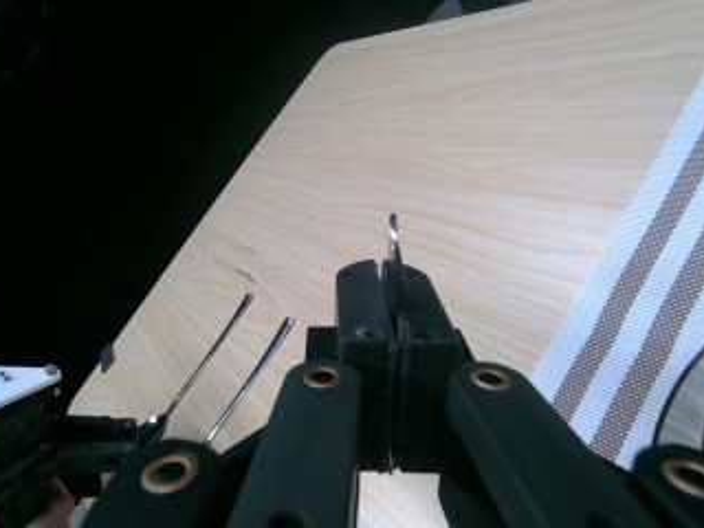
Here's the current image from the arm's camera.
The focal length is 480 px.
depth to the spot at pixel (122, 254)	1059 mm
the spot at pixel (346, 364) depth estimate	79 mm
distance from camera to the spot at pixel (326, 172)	488 mm
